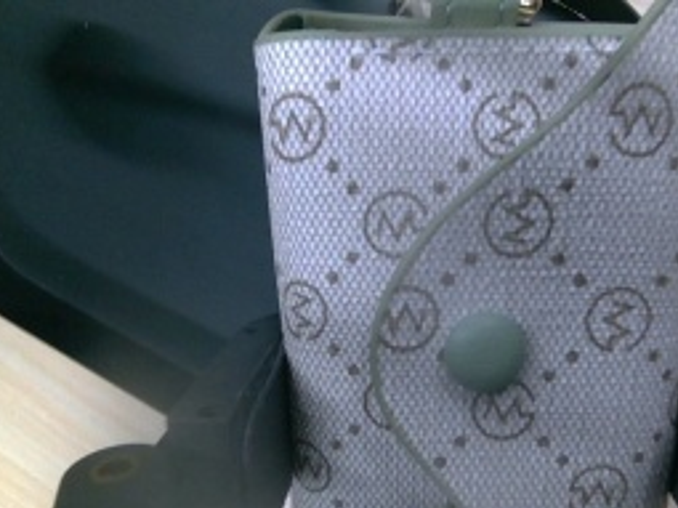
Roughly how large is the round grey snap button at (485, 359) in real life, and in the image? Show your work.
Real size ≈ 1.0 cm
Edge pixels: (485, 312), (485, 392)
Size in pixels = 392 − 312 = 80 px
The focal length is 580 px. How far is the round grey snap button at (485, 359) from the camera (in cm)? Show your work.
Depth = focal length × real size / size in pixels = 580 × 1.0 / 80 = 7.2 cm
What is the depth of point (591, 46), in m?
0.06
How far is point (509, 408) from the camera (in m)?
0.07
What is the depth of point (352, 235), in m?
0.07
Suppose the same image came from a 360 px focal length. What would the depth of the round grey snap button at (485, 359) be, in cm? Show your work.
Depth = focal length × real size / size in pixels = 360 × 1.0 / 80 = 4.5 cm
